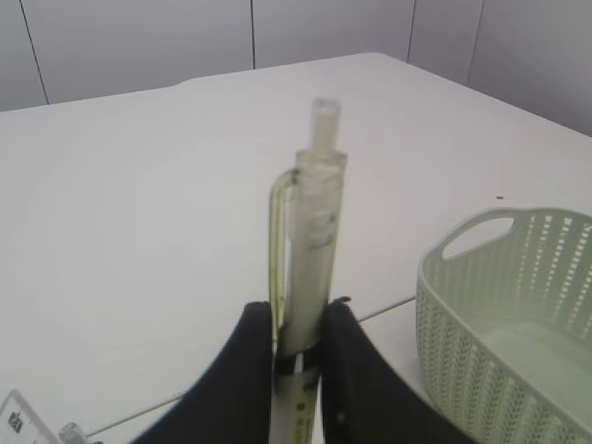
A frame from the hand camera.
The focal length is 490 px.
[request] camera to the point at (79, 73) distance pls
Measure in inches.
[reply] 31.4 inches
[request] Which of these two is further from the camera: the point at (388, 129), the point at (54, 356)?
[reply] the point at (388, 129)
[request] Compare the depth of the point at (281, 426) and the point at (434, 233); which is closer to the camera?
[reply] the point at (281, 426)
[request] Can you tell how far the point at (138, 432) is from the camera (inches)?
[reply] 11.5 inches
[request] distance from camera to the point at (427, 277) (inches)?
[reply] 11.6 inches
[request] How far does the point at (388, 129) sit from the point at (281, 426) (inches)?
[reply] 23.4 inches
